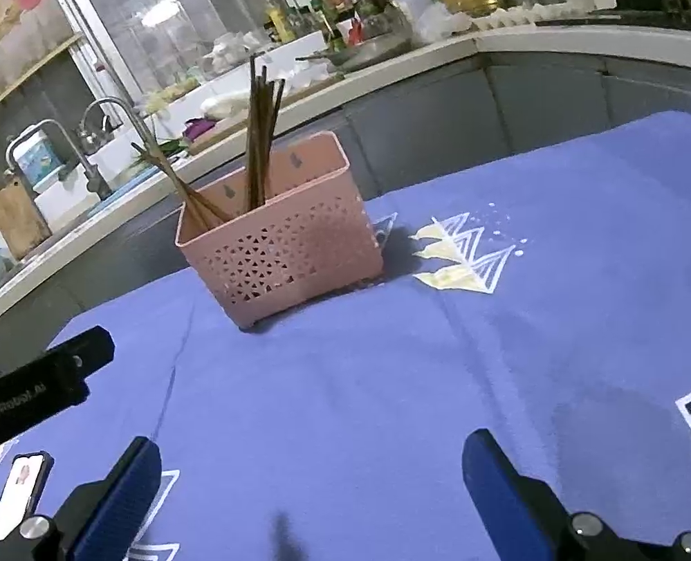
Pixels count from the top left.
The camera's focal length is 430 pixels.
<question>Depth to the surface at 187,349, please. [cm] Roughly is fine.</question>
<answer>41 cm</answer>
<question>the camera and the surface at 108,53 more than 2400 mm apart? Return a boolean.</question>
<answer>false</answer>
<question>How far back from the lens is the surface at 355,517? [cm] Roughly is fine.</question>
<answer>21 cm</answer>
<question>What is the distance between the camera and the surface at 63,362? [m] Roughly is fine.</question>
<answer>0.12 m</answer>
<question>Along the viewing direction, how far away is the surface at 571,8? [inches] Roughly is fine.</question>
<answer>30 in</answer>
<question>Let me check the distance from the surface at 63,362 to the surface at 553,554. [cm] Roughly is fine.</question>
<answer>15 cm</answer>
